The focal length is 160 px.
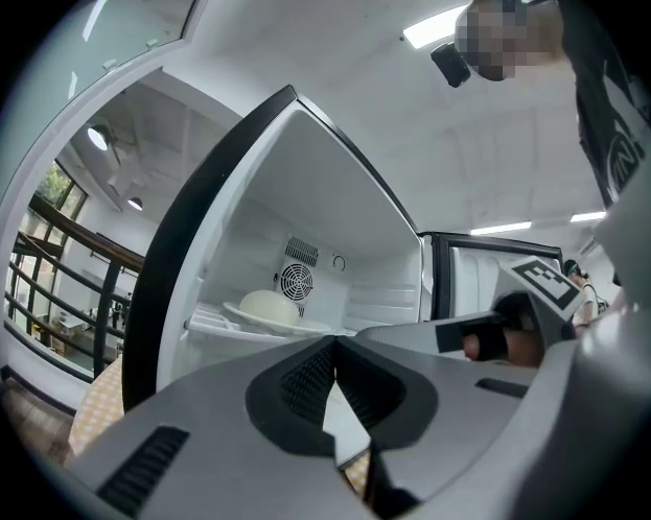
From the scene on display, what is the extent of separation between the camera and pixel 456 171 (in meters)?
2.160

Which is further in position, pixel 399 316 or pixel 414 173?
pixel 414 173

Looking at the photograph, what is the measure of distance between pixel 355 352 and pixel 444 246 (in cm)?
33.7

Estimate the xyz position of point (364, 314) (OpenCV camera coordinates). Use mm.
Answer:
(97, 139, 380)

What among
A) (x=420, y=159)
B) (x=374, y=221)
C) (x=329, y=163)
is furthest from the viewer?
(x=420, y=159)

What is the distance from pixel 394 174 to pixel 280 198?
308.4 cm

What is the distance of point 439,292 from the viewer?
27.4cm

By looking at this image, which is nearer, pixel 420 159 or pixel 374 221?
pixel 374 221

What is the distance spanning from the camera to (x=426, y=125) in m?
1.691

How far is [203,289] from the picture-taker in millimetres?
224

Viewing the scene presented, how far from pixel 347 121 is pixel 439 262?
8.622 ft

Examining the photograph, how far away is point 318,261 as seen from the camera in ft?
1.287

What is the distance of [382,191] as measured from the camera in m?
0.231

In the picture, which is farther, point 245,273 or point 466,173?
point 466,173

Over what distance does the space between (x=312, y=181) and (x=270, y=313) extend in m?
0.201

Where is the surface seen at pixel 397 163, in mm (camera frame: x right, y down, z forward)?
(1269, -1722, 2404)

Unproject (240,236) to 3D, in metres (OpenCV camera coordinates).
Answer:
(-0.158, -0.044, 0.276)

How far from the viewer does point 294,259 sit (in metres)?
0.346

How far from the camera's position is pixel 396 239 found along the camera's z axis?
0.340 m

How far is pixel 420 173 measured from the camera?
2457 millimetres

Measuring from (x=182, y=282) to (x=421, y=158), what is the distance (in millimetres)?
3261

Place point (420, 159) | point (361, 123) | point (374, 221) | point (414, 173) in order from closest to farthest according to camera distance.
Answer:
point (374, 221), point (361, 123), point (420, 159), point (414, 173)

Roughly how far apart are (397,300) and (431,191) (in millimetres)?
3447
